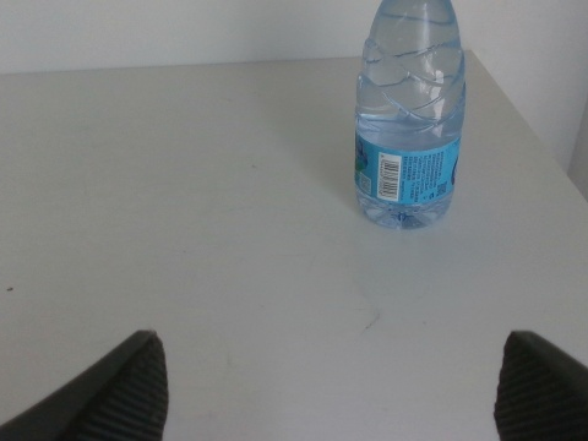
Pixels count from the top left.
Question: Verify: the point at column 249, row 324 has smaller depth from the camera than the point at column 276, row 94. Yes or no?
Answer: Yes.

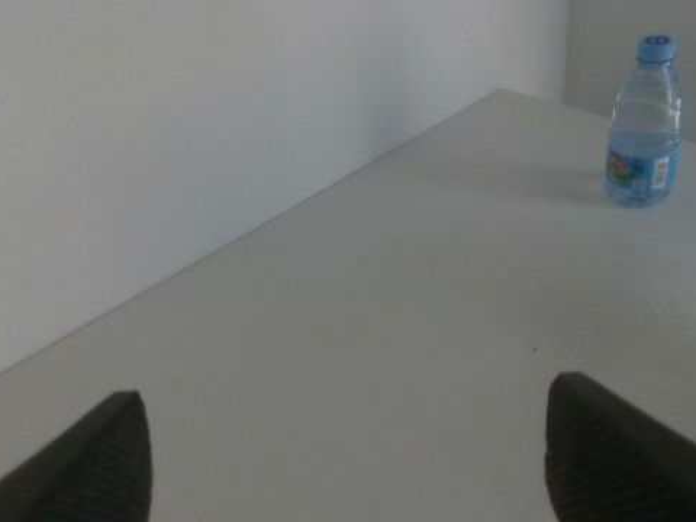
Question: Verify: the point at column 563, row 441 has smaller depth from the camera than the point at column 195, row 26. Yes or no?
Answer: Yes.

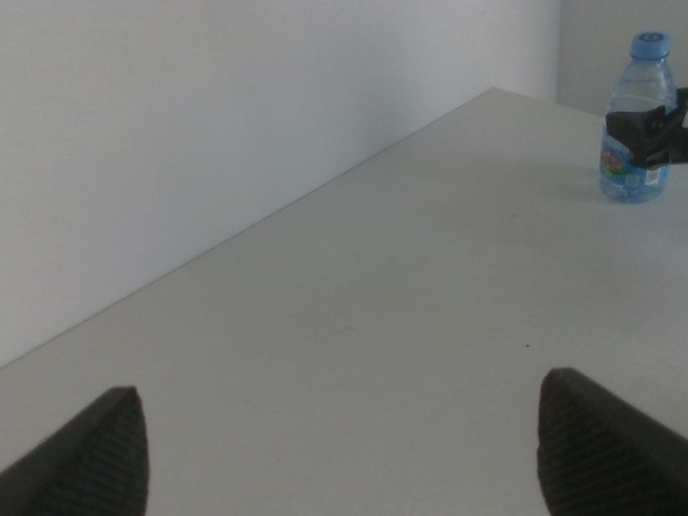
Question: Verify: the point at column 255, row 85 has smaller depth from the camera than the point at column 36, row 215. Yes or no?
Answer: No.

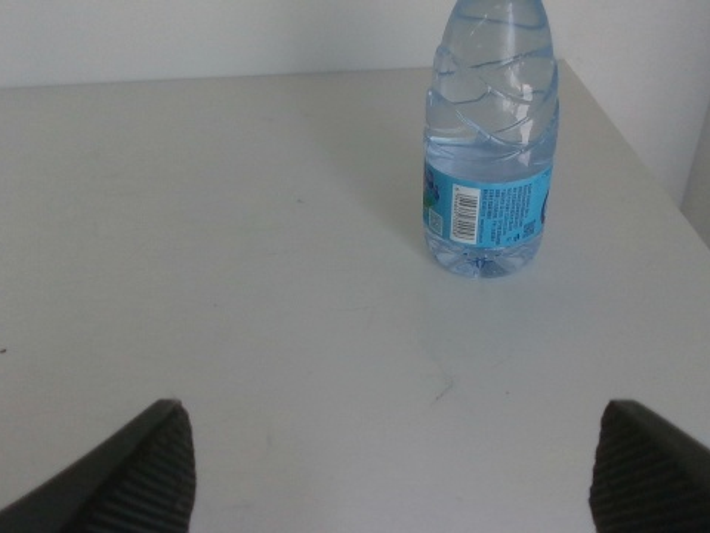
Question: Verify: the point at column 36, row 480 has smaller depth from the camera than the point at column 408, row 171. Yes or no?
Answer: Yes.

